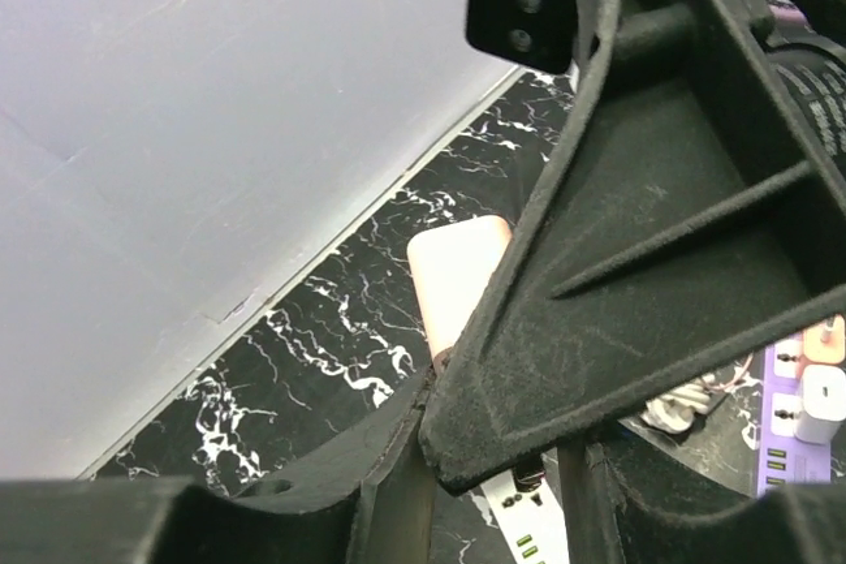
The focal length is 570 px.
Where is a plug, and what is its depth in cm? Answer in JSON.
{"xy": [823, 390], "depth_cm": 39.3}
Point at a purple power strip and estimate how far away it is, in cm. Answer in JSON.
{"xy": [795, 461], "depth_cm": 41.4}
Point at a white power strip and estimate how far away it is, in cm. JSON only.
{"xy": [531, 521], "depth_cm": 43.6}
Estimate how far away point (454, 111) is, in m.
0.745
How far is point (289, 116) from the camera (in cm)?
59.9
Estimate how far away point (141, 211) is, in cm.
54.0
